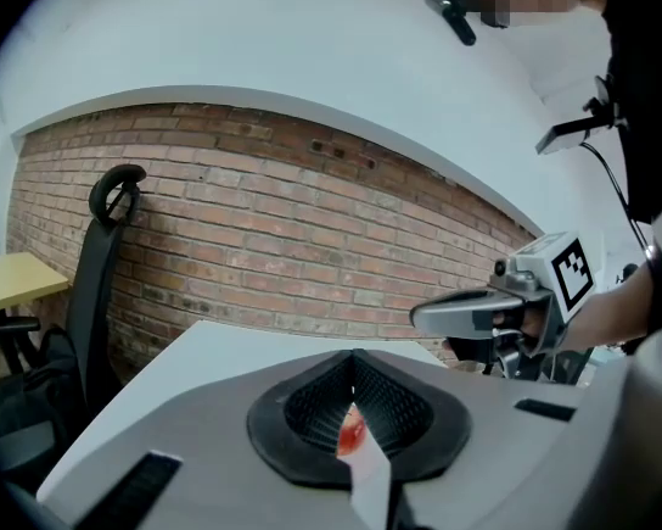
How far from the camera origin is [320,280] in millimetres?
588

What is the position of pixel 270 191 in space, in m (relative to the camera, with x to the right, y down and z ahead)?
(-0.186, -0.221, 0.533)

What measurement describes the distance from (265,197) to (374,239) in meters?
0.37

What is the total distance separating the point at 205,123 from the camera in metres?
0.46

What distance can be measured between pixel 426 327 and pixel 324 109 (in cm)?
56.2

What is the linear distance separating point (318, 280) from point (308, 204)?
0.24 m

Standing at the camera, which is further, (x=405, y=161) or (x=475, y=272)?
(x=475, y=272)

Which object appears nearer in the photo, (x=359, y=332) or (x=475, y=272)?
(x=359, y=332)

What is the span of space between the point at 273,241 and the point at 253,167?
9.41 inches

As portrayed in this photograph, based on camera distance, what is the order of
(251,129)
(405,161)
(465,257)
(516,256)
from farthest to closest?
(465,257)
(405,161)
(251,129)
(516,256)

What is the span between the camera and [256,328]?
1.848 feet

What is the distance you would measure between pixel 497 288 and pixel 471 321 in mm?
69

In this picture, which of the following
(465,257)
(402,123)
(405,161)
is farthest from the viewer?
(465,257)

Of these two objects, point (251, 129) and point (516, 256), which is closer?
point (516, 256)

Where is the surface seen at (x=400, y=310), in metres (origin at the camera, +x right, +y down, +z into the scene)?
(0.263, 0.173, 0.653)

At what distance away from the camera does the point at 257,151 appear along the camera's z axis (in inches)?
20.09

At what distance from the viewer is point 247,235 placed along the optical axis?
0.54m

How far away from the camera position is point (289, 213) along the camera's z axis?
0.55 metres

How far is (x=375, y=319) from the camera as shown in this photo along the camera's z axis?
2.090 ft

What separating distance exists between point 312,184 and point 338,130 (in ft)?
0.71

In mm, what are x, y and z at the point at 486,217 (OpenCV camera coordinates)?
(755, -239, 704)

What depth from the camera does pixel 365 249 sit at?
60.5 centimetres

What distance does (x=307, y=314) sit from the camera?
590mm
